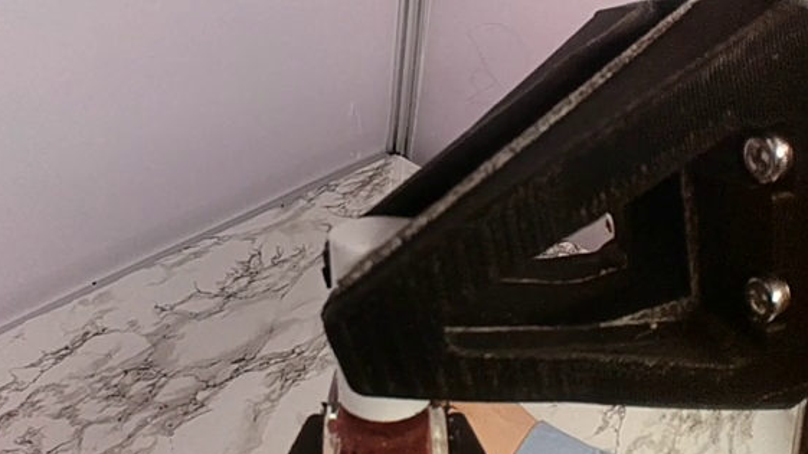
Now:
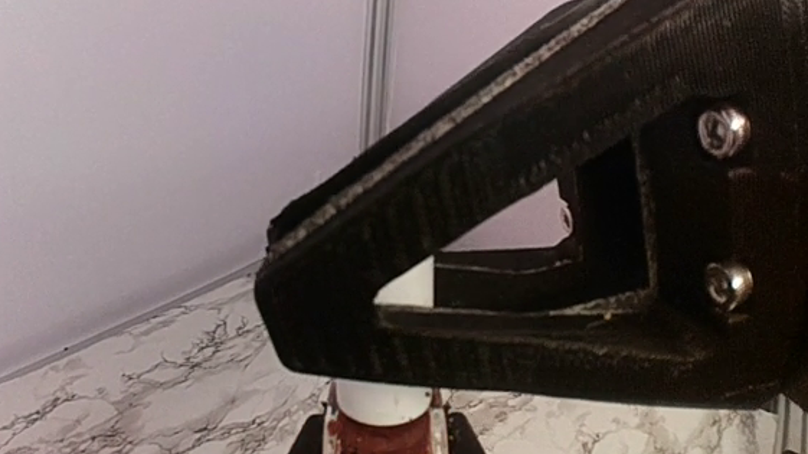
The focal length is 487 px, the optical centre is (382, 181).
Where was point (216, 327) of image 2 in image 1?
[251, 257]
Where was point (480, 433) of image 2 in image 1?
hidden
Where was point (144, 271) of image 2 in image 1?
[176, 201]
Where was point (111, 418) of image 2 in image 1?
[144, 351]
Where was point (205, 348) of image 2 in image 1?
[240, 278]
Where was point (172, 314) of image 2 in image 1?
[204, 245]
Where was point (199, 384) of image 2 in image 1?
[235, 314]
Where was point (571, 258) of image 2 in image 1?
on the gripper
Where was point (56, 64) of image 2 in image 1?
out of view
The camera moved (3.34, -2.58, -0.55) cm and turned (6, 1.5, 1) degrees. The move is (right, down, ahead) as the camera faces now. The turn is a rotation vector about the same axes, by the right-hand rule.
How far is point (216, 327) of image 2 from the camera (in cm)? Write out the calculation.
Match in image 1: (251, 257)
Lens distortion: too large to triangulate
Depth ≈ 55.6 cm
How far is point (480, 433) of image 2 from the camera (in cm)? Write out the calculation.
Match in image 1: hidden, so can't triangulate
Depth ≈ 43.8 cm
